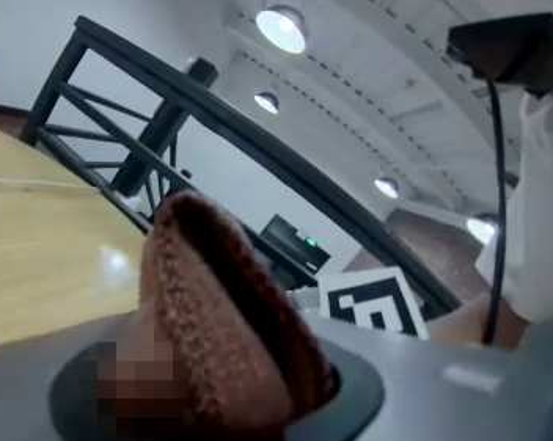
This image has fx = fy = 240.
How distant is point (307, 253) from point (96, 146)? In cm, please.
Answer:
351.5 cm
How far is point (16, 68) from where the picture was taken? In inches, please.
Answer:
33.8 in
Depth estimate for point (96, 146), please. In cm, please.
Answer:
189.8 cm
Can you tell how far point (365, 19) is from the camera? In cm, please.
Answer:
189.7 cm
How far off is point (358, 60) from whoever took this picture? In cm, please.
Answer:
289.5 cm
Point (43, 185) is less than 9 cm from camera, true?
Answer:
No
